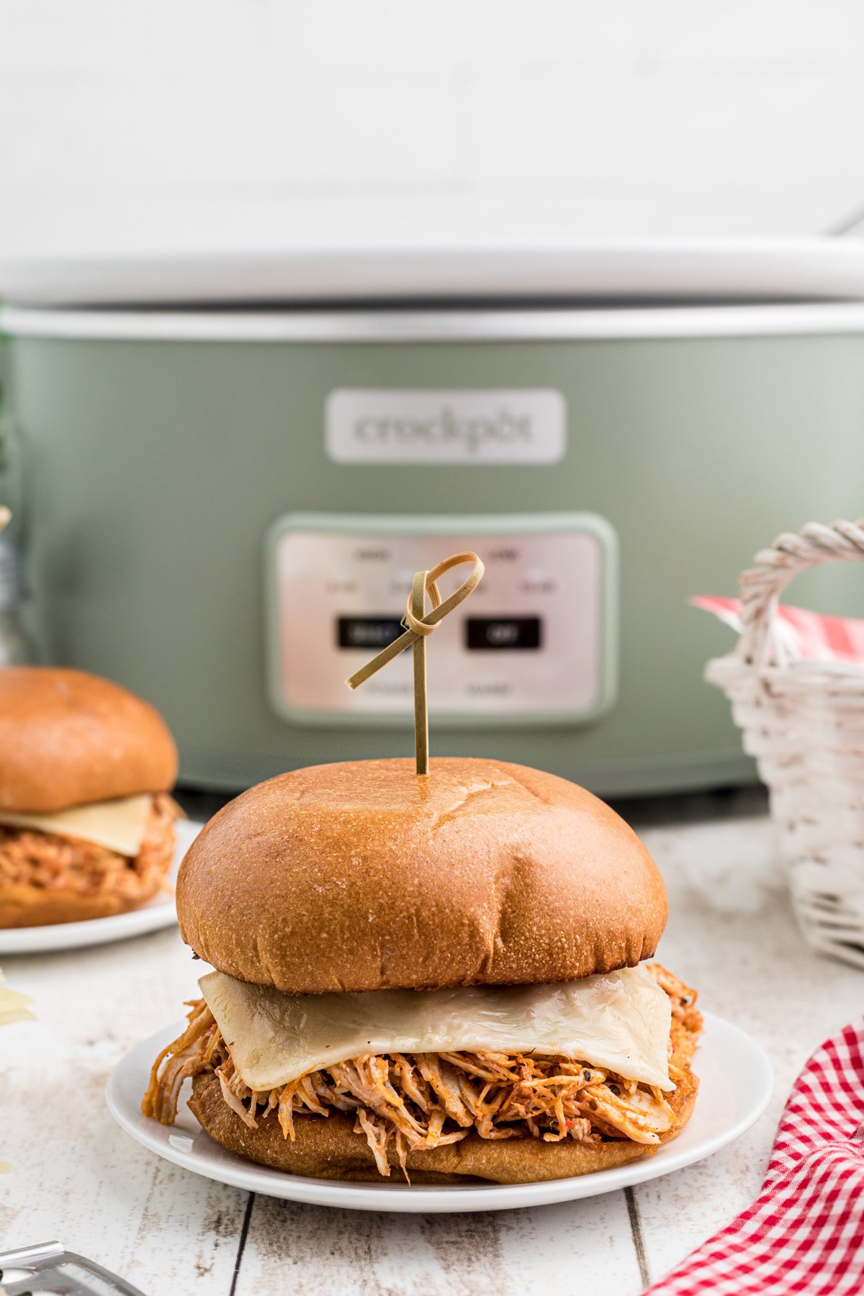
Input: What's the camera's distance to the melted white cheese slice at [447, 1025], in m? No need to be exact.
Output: approximately 0.50 m
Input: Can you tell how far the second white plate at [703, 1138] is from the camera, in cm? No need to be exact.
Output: approximately 51 cm
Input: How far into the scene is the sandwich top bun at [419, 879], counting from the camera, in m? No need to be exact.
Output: approximately 0.49 m
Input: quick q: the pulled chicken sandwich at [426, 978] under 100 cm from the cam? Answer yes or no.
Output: yes
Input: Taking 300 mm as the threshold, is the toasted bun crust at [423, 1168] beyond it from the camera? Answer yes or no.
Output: yes
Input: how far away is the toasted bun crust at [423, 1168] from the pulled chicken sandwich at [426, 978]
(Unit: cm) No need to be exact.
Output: approximately 4 cm
